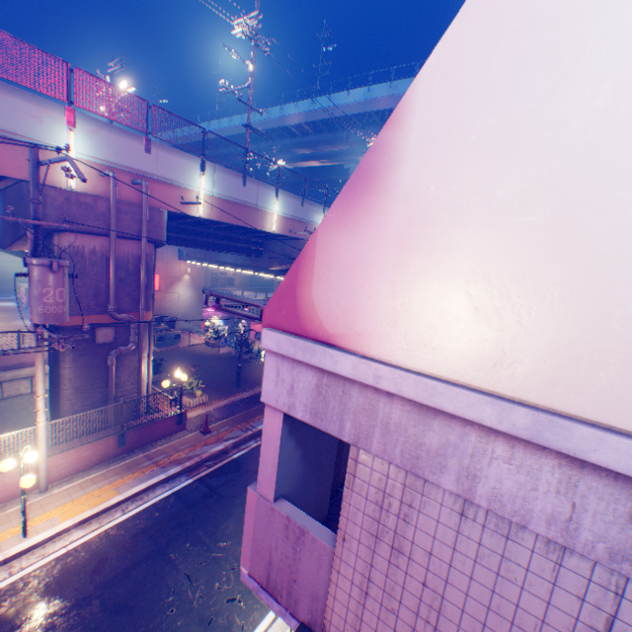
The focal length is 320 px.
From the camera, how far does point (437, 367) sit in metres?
2.23

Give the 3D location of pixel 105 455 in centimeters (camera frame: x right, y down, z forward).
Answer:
(-752, 498, 1127)

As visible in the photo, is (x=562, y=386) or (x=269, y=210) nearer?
(x=562, y=386)

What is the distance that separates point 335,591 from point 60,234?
12320mm

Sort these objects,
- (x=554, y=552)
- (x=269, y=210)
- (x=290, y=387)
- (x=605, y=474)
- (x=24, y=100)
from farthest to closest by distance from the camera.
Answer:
(x=269, y=210), (x=24, y=100), (x=290, y=387), (x=554, y=552), (x=605, y=474)

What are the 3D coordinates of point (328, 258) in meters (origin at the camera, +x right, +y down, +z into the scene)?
(0.10, -0.49, 2.68)

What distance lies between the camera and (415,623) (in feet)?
8.09

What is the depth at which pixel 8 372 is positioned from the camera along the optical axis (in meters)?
16.7

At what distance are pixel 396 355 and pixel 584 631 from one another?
1904 millimetres

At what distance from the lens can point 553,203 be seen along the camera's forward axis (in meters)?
1.80

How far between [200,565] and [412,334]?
9548 mm

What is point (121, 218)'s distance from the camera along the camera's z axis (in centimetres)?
1143

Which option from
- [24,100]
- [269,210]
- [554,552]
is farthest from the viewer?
[269,210]

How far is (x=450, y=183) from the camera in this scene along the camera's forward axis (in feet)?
6.88

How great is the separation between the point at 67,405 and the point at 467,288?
14.0 meters

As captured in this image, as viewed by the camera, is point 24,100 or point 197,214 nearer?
point 24,100

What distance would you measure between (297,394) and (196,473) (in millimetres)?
10904

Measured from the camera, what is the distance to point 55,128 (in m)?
10.1

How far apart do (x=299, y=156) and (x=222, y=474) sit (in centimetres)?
5014

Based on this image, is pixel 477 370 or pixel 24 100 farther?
pixel 24 100

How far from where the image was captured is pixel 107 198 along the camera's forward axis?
35.9 ft

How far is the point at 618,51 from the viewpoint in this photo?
1606 millimetres

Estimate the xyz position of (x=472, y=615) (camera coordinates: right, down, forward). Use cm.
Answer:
(110, 210, 221)
